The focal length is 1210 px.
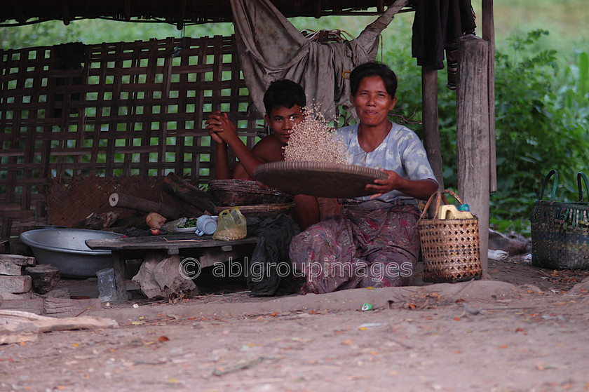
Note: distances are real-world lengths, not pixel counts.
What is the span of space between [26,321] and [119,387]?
1.96 meters

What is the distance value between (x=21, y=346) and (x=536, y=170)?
11.5 metres

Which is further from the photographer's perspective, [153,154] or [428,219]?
[153,154]

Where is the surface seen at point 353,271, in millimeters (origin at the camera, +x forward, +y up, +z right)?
(6699, -415, 328)

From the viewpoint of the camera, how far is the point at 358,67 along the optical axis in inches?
275

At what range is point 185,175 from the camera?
10992 mm

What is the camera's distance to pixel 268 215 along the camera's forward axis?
8281mm

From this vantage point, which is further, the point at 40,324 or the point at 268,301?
the point at 268,301

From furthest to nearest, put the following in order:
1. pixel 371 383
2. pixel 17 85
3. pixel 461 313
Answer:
pixel 17 85
pixel 461 313
pixel 371 383

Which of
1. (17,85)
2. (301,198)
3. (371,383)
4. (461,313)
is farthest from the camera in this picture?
(17,85)

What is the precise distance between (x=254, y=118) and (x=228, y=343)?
6.53 metres

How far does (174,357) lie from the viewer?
13.3 ft

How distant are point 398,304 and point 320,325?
3.52ft

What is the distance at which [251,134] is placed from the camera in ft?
35.1

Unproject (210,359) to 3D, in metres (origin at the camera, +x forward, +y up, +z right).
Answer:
(3.98, -0.54, -0.28)

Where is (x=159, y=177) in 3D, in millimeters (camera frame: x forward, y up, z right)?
(10906, 164, -1216)

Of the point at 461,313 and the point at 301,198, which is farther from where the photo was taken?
the point at 301,198

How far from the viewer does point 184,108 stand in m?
11.3

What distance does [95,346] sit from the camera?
4609 millimetres

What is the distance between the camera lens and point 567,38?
2389 cm

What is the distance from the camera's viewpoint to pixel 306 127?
6578mm

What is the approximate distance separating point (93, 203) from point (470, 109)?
4511 mm

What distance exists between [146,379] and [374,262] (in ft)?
10.3
